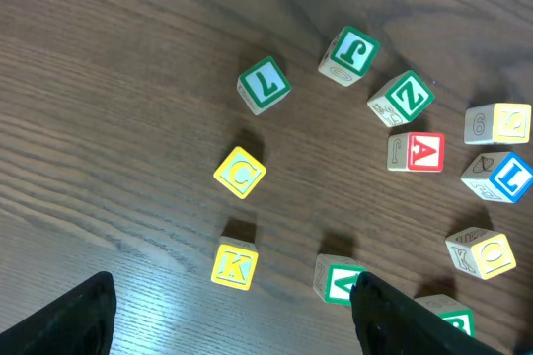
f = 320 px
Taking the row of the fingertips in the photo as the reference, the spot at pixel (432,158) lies above it.
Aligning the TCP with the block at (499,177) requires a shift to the right.
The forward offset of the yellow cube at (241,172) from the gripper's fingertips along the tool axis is 14.8 cm.
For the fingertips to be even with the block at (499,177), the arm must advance 15.4 cm.
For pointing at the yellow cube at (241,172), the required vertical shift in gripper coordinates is down.
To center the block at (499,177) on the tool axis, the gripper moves 21.1 cm to the right and 3.7 cm down.
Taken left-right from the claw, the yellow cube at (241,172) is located 0.8 cm to the right.
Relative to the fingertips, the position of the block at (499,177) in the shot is higher.
